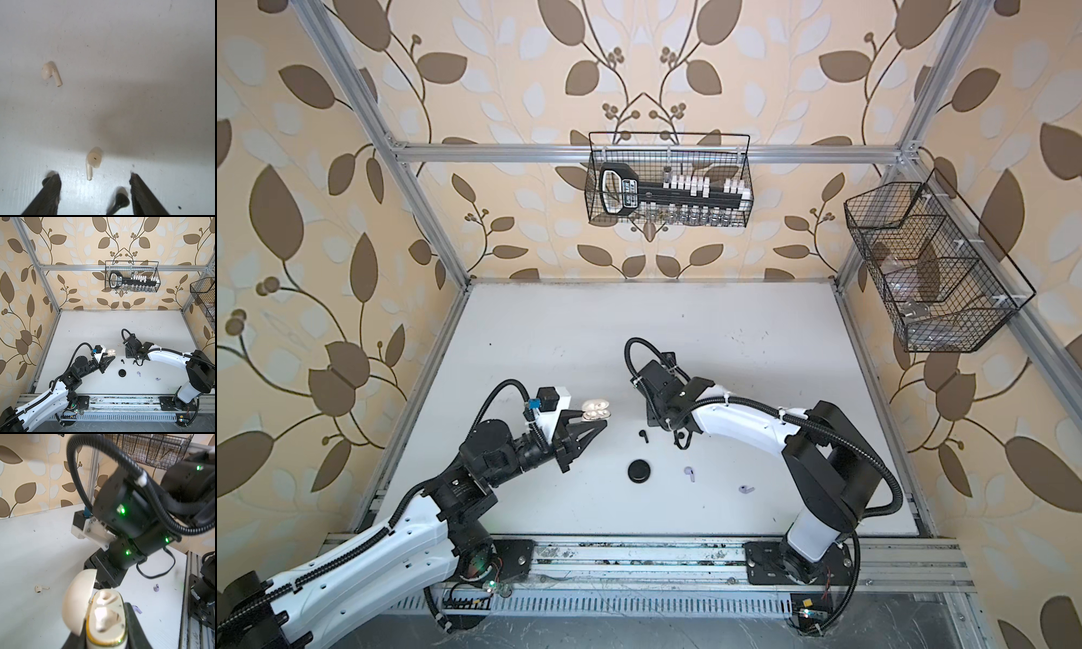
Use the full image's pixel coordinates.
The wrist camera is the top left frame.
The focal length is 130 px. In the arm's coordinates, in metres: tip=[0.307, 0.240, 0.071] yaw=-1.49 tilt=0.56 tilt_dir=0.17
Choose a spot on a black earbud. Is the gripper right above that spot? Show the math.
Black earbud: at (119, 203)
Going straight down, the gripper lands at: (96, 157)
Error right in the picture: about 0.025 m
Error up in the picture: about -0.045 m
Picture right, in the arm's axes = (cos(yaw), sin(yaw)) = (cos(-1.49), sin(-1.49)) = (0.081, -0.997)
Picture up, in the arm's axes = (-sin(yaw), cos(yaw)) = (0.997, 0.081)
Move = error right * picture right + error up * picture up = 0.025 * (0.081, -0.997) + (-0.045) * (0.997, 0.081) = (-0.043, -0.029) m
Target = tip + move = (0.307, 0.240) + (-0.043, -0.029) = (0.264, 0.211) m
Distance to move = sqrt((-0.043)^2 + (-0.029)^2) = 0.052 m
Lined up (within 0.02 m)? 0.052 >= 0.02, so no
